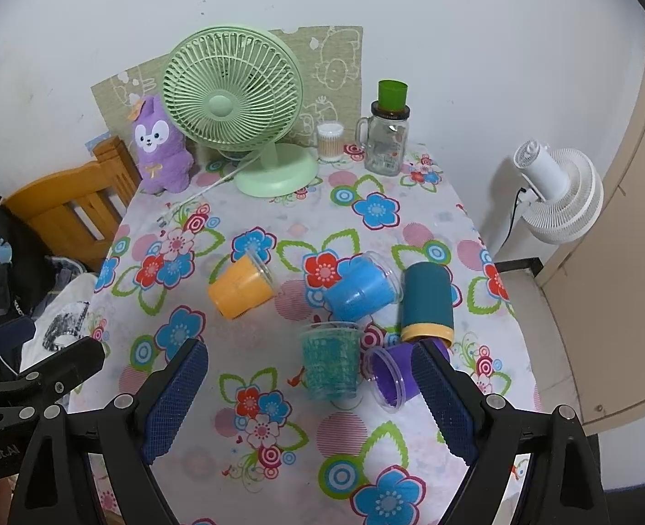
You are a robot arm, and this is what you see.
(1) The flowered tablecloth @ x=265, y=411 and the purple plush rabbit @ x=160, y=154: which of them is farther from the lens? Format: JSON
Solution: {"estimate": "purple plush rabbit"}
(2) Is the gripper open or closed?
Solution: Open
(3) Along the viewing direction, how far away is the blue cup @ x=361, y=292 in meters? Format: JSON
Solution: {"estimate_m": 0.327}
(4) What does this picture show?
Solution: A robot gripper faces a table with a floral cloth, holding several colourful cups, a green fan, a purple plush toy and a glass jar, with a white fan off to the right.
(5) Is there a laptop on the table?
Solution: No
